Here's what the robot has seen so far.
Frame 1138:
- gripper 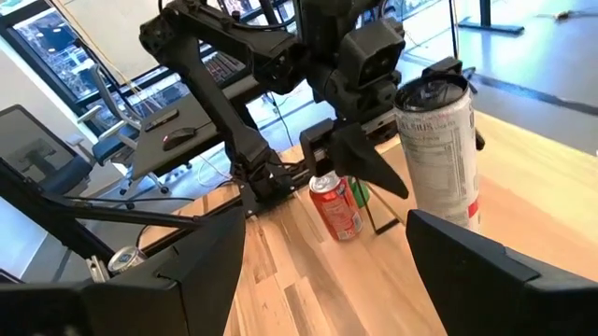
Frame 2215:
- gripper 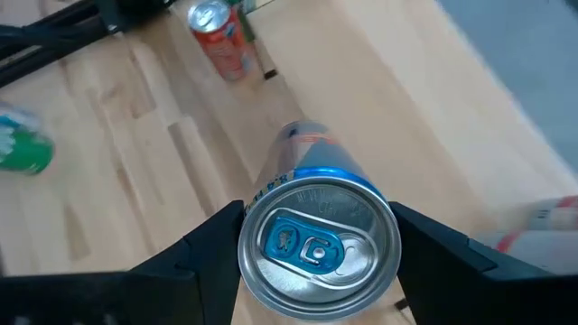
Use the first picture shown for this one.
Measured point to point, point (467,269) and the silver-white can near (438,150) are 17.9 centimetres apart.
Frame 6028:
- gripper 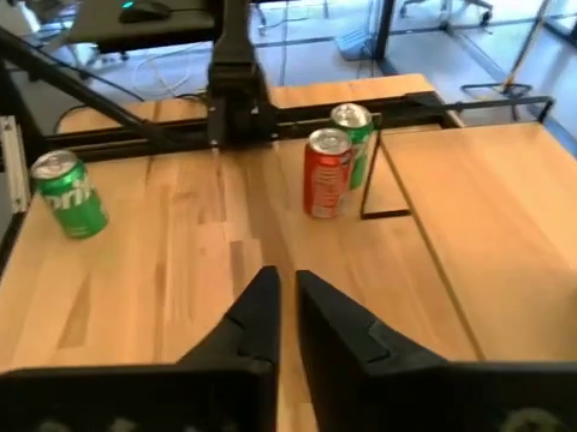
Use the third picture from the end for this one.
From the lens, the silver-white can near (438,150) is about 23.6 centimetres away.
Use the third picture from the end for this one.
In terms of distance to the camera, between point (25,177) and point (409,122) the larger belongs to point (25,177).
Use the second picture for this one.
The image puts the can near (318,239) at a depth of 8.7 centimetres.
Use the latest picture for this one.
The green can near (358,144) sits 54.6 centimetres from the camera.
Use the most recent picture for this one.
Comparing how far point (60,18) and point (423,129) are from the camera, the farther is point (60,18).
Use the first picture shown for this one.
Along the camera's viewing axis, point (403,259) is 47.0 centimetres out.
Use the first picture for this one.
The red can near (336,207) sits 48.6 centimetres from the camera.
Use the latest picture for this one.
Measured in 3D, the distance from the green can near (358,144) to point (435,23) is 299.5 centimetres.
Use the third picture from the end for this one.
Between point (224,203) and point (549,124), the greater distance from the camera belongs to point (549,124).
